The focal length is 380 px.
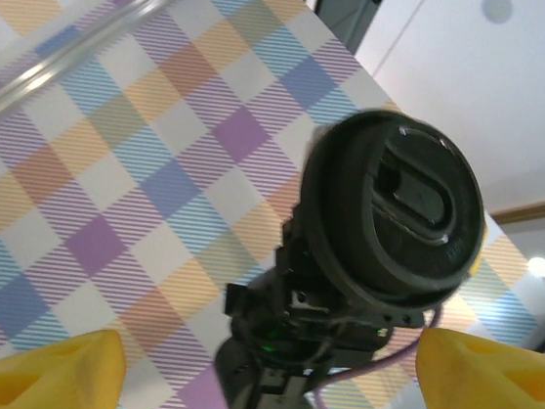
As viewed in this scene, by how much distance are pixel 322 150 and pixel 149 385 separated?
0.685m

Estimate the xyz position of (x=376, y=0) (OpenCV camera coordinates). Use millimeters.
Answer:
(701, -1373, 2578)

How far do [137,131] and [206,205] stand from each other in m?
0.204

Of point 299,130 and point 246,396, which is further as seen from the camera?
point 299,130

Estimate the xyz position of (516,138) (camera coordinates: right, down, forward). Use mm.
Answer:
(1273, -344, 2007)

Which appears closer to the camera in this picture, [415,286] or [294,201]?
[415,286]

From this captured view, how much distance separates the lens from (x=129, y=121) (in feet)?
2.487

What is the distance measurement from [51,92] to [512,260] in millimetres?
989

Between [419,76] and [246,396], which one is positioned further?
[419,76]

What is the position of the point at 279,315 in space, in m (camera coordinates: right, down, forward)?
(0.004, 0.063, 0.218)

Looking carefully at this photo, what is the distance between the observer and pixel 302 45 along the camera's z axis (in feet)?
2.638

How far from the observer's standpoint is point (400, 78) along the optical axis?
2470mm

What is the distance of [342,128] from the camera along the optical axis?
15.4 centimetres

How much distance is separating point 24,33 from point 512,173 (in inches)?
92.62

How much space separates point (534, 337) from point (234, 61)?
0.814 meters

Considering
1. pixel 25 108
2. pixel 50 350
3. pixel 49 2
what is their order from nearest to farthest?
pixel 50 350, pixel 49 2, pixel 25 108

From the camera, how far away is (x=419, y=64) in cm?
226.0

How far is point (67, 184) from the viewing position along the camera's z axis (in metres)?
0.731

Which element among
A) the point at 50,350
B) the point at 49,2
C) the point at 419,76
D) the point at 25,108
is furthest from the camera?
the point at 419,76

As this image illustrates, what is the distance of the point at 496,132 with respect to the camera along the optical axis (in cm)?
209.5

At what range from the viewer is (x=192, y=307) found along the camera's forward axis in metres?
0.713

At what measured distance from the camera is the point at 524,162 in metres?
2.062

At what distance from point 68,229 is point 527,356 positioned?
77.8 centimetres
